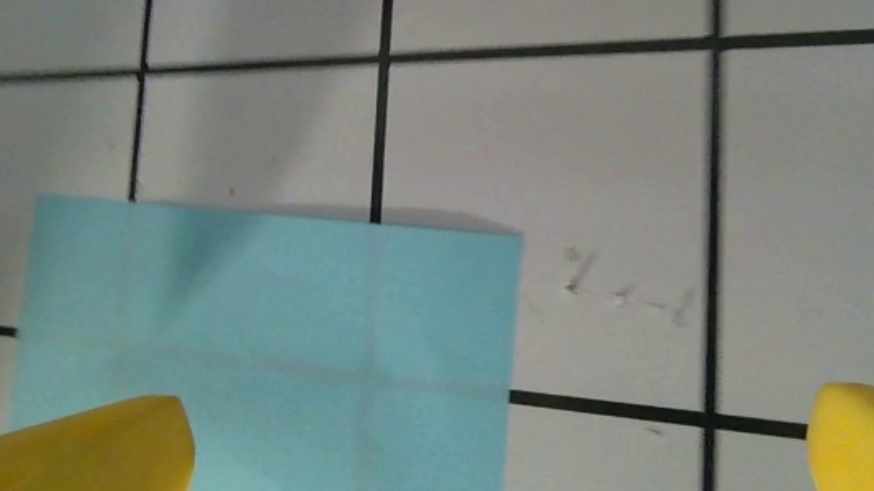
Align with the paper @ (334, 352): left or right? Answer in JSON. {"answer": "left"}
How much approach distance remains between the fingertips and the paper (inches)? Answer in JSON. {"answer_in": 3.6}
